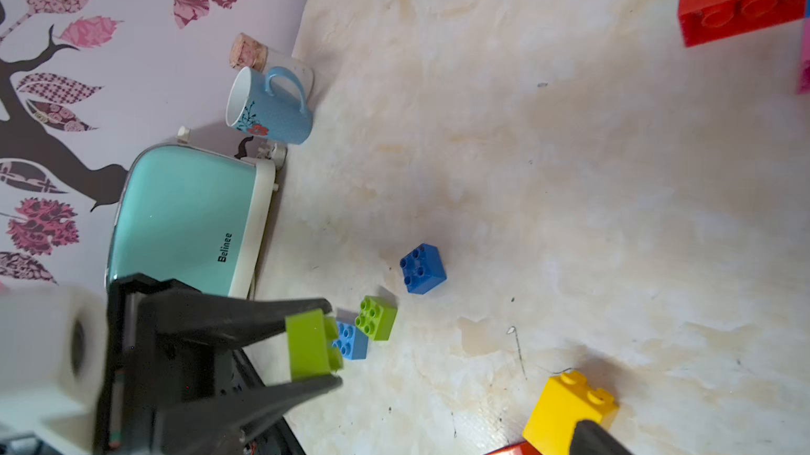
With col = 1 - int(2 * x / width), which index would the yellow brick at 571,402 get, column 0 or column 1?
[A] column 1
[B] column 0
[B]

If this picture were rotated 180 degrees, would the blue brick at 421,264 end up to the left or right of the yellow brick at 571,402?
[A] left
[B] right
[B]

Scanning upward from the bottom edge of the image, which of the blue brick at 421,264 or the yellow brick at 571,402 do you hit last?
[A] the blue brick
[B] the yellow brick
[A]

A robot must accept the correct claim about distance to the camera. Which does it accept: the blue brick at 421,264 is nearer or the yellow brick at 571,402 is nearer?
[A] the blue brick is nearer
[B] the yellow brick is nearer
[B]

